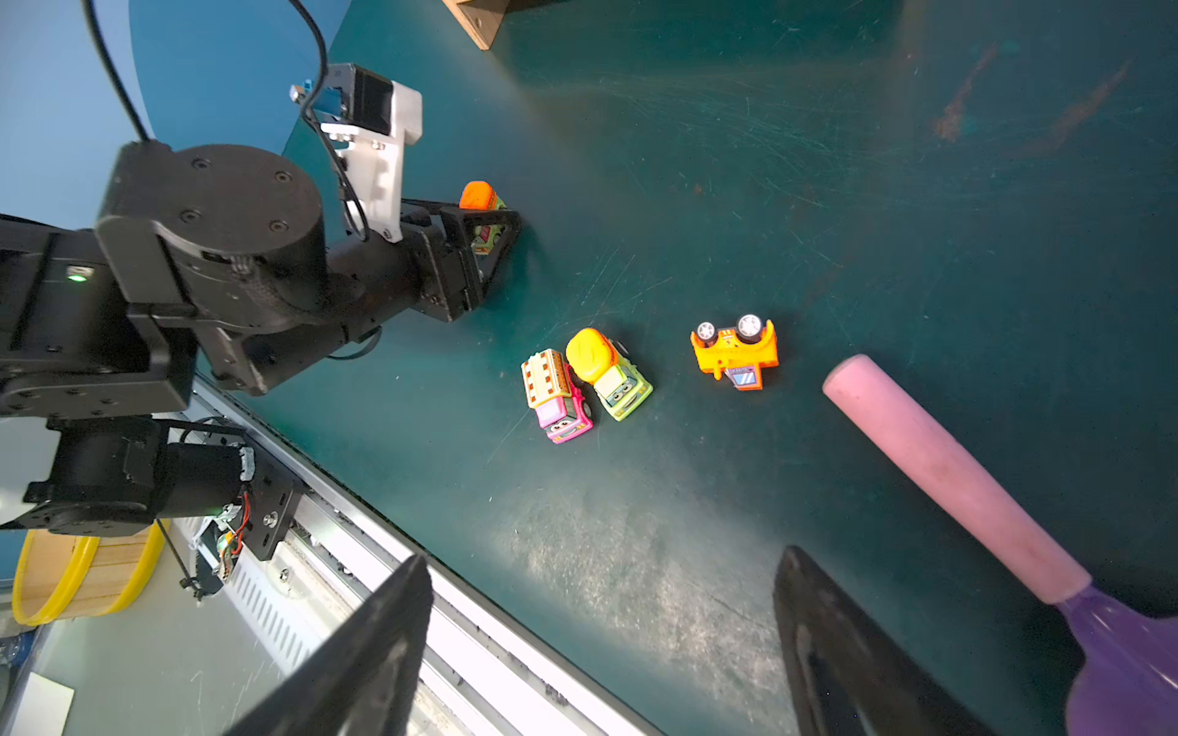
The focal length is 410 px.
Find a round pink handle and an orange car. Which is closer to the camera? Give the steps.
Round pink handle: pixel (897, 425), depth ≈ 17.9 cm
Orange car: pixel (734, 351), depth ≈ 21.8 cm
Depths: 17.9 < 21.8
Answer: round pink handle
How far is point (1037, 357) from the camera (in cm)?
18.4
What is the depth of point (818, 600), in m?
0.08
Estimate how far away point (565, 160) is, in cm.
35.0
